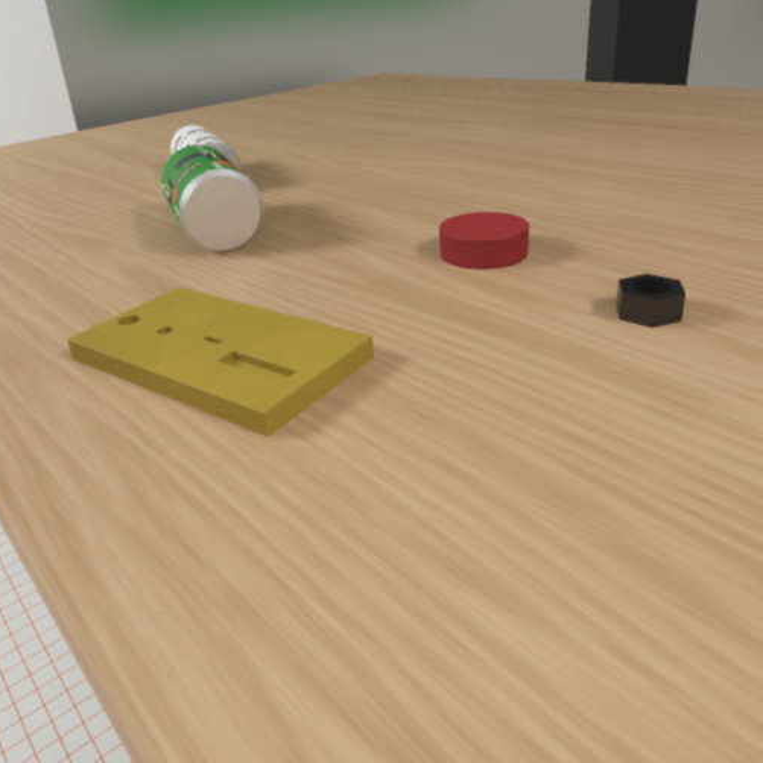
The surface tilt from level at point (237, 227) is 90 deg.
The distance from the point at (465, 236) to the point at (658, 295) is 13.8 cm.
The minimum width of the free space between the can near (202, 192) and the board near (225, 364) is 8.5 cm.
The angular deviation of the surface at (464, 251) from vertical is 0 deg.
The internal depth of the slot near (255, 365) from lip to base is 0.5 cm.
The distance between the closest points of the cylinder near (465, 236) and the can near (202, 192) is 14.0 cm.
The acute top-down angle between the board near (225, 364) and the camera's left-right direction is 34 deg.
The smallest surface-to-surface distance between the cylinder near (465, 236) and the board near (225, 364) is 13.4 cm.
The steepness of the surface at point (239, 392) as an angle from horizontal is 1 deg.
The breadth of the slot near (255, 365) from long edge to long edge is 1.2 cm.
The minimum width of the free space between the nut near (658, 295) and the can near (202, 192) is 27.1 cm.
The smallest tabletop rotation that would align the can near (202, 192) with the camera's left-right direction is 67 deg.
